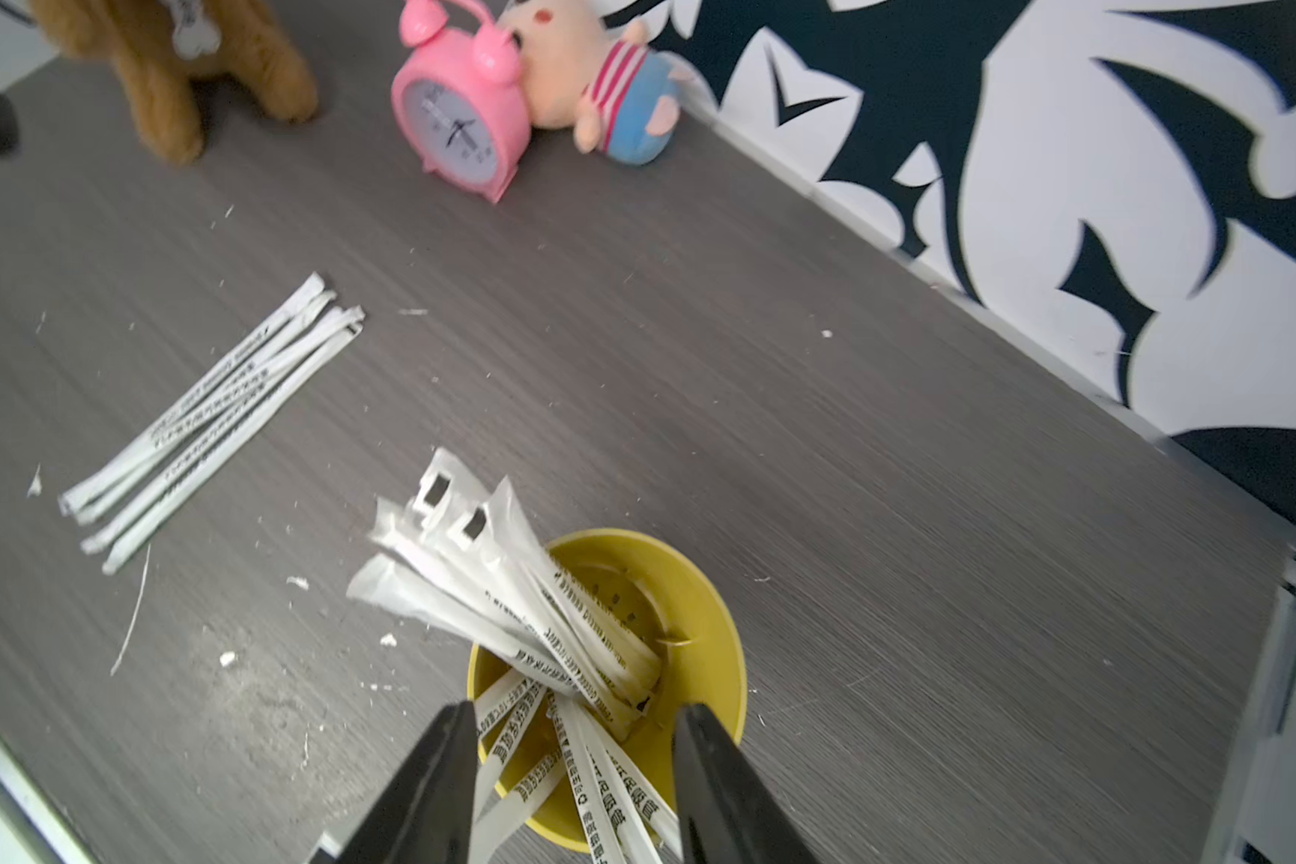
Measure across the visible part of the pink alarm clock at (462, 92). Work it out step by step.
Physical size ≈ 10.0 cm
Opposite edges: (393, 85), (524, 100)
Apparent size = √((524 − 393)² + (100 − 85)²) = 132 px
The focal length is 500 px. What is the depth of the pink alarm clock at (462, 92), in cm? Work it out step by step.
Distance = focal length × physical size / apparent size = 500 × 10.0 / 132 = 37.9 cm
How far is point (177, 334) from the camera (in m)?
0.405
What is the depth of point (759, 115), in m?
0.482
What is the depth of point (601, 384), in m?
0.411
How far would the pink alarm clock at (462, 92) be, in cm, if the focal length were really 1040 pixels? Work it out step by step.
Distance = focal length × physical size / apparent size = 1040 × 10.0 / 132 = 78.8 cm
